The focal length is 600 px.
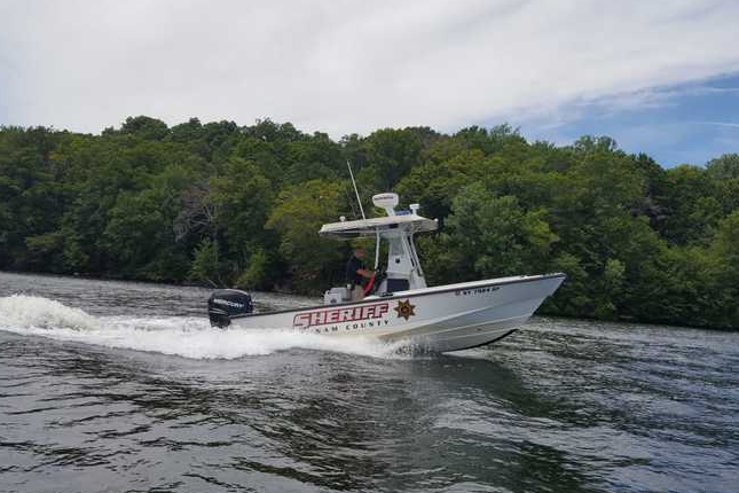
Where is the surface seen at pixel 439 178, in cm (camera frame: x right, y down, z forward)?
(686, -667, 5867)

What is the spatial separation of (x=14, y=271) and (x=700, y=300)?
6214 cm

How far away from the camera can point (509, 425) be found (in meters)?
8.68

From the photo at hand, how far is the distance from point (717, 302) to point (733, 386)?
38.1m

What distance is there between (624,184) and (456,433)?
178 ft

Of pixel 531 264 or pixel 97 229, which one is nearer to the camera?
pixel 531 264

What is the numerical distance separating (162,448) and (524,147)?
248ft

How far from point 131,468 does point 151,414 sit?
2.00 metres

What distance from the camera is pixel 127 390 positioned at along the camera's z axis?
30.0 feet

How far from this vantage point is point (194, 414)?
808 centimetres

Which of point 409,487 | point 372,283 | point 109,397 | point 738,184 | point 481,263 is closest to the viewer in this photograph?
point 409,487

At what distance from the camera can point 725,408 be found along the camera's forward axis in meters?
11.2

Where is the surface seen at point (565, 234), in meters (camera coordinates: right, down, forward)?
(17.76, -1.09, 53.98)

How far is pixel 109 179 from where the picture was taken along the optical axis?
68110 mm

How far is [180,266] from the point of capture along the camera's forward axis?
60834 millimetres

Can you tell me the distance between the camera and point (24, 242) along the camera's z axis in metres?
64.8

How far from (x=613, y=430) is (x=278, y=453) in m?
5.17

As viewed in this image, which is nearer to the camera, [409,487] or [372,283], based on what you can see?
[409,487]

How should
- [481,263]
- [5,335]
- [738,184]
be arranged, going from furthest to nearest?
[738,184] → [481,263] → [5,335]

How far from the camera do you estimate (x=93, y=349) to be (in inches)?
497

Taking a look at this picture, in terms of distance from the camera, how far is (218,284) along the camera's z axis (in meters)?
58.7

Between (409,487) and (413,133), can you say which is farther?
(413,133)

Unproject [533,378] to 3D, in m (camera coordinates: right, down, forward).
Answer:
(3.58, 2.89, 13.00)
